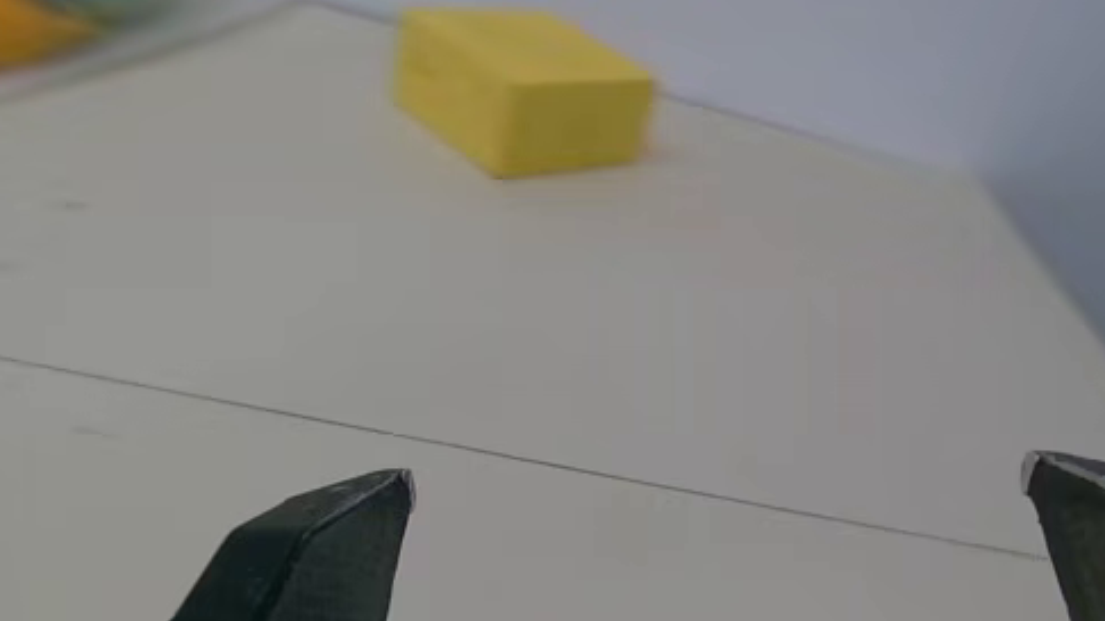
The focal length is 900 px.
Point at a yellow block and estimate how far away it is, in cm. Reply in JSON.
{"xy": [524, 87], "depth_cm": 42.2}
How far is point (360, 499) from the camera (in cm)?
8.7
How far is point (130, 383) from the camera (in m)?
0.264
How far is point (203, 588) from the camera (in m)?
0.070
